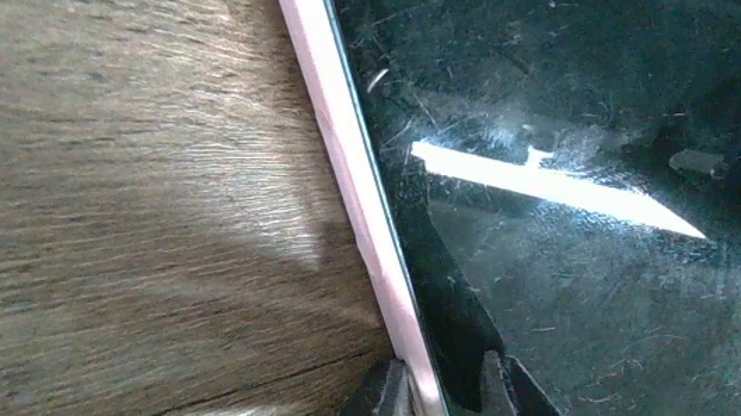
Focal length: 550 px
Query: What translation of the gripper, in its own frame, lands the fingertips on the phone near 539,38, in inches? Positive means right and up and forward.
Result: [+0.6, +2.2, +0.6]
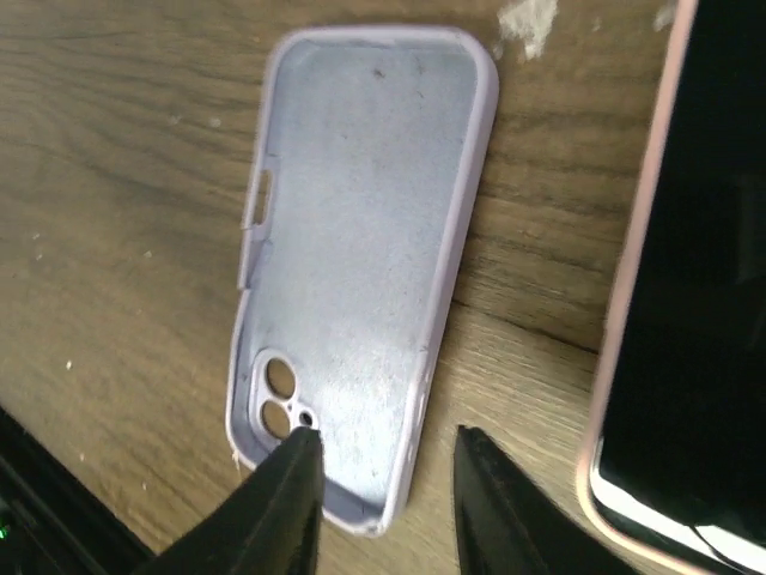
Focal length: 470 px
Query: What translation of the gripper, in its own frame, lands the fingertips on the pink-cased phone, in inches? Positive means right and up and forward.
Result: [+2.0, +1.2, +0.9]
